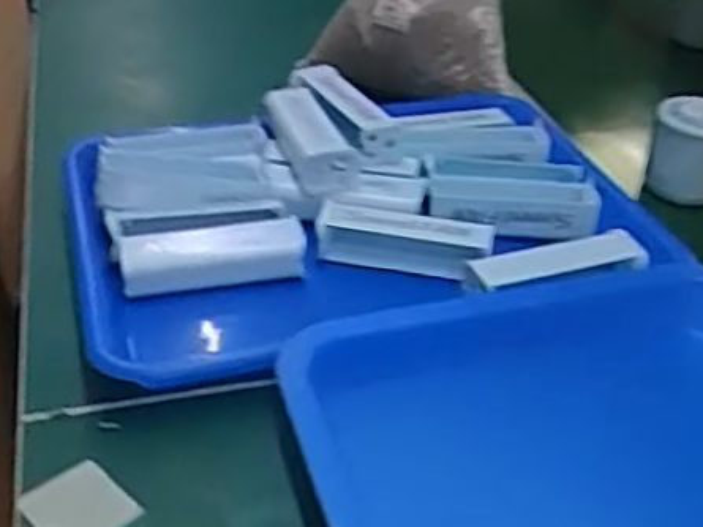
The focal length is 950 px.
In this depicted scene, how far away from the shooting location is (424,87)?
74.7 centimetres

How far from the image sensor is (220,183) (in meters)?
0.58

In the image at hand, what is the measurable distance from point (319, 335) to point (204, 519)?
105 millimetres

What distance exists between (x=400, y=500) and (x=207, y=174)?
233mm

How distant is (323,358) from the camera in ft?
1.53

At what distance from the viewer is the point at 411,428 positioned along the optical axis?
1.578 ft

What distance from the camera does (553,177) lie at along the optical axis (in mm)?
603

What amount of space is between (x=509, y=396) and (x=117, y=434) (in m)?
0.19

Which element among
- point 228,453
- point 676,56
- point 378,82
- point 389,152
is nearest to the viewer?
point 228,453

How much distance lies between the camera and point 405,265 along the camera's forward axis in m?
0.56

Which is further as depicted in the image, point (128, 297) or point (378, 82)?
point (378, 82)

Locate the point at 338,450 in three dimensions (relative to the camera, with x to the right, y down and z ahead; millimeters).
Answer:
(-6, 95, 481)

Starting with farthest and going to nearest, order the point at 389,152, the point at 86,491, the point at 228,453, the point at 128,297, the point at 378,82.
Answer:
the point at 378,82 > the point at 389,152 > the point at 128,297 > the point at 228,453 > the point at 86,491

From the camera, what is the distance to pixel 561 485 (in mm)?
483

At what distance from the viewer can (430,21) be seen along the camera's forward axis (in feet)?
2.30

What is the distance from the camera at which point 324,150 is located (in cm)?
58.6

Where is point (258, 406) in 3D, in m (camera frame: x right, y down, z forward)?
(-0.046, 0.071, 0.471)

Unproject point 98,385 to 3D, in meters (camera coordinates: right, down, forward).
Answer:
(-0.124, 0.060, 0.467)

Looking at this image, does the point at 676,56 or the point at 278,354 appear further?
the point at 676,56

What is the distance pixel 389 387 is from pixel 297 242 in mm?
115

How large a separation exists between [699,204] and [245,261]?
0.34 m

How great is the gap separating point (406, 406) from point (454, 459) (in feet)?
0.13

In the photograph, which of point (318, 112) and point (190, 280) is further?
point (318, 112)
